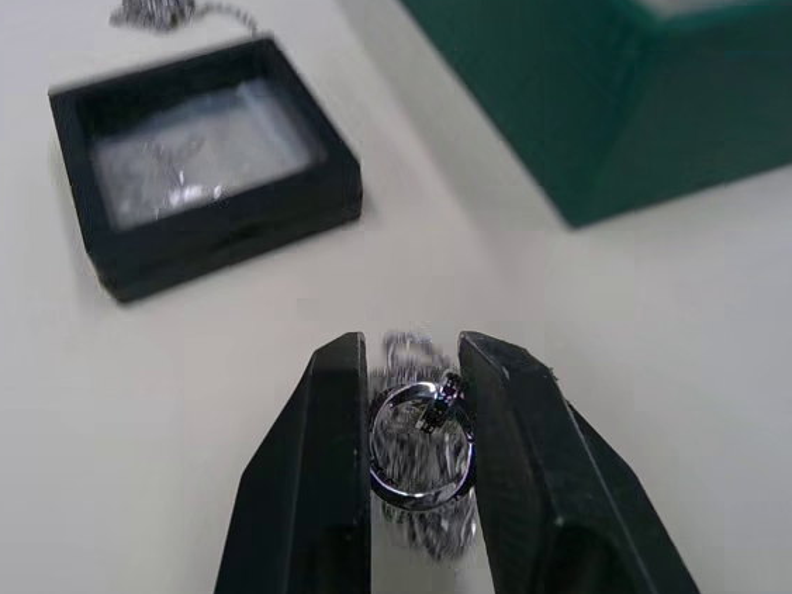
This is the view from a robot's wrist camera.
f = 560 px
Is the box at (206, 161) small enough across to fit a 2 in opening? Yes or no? No.
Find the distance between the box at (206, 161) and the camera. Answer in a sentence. The range from the camera to the box at (206, 161) is 157 mm.
